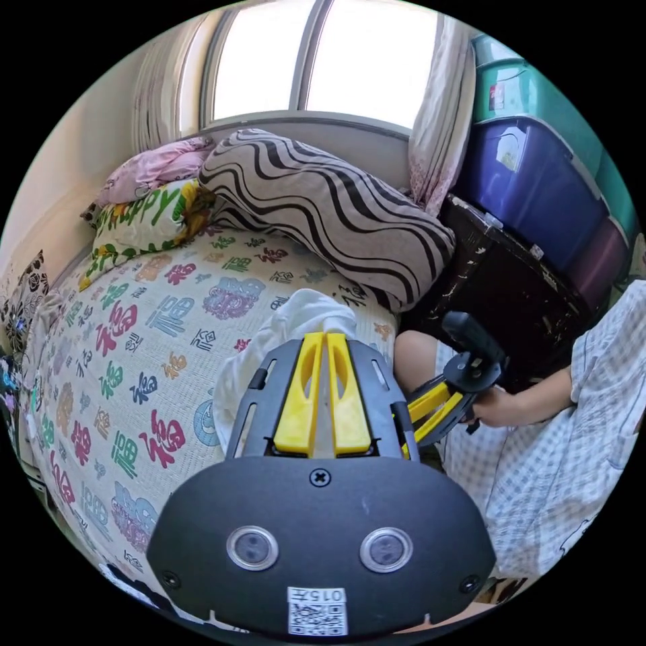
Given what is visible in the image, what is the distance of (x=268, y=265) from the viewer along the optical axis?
0.70 m

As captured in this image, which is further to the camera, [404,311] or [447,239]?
[404,311]

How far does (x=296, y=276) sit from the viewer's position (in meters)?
0.68

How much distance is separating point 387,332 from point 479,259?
0.35 meters

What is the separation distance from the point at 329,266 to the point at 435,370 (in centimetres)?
54.2

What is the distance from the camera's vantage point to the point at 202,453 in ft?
1.00

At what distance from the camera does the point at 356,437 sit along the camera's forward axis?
0.06 metres

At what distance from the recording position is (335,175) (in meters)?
0.50

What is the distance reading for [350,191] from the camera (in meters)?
0.50

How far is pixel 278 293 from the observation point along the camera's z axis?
1.993 ft

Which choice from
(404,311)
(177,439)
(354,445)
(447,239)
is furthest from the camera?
(404,311)

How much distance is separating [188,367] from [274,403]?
0.48m

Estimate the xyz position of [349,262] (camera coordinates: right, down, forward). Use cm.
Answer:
(7.0, -21.8, 57.8)

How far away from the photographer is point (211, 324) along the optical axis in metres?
0.49

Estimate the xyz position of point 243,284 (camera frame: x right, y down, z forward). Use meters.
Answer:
(-0.292, -0.159, 0.612)

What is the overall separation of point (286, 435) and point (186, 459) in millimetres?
441

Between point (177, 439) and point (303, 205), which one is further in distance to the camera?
point (303, 205)

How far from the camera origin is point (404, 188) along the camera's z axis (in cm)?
71.2

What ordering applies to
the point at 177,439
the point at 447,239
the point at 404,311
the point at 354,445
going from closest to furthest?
1. the point at 354,445
2. the point at 177,439
3. the point at 447,239
4. the point at 404,311

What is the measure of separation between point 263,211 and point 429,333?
75.2cm

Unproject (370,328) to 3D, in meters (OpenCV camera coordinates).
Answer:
(0.130, -0.006, 0.568)

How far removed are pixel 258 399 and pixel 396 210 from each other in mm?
634

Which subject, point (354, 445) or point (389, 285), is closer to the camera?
point (354, 445)
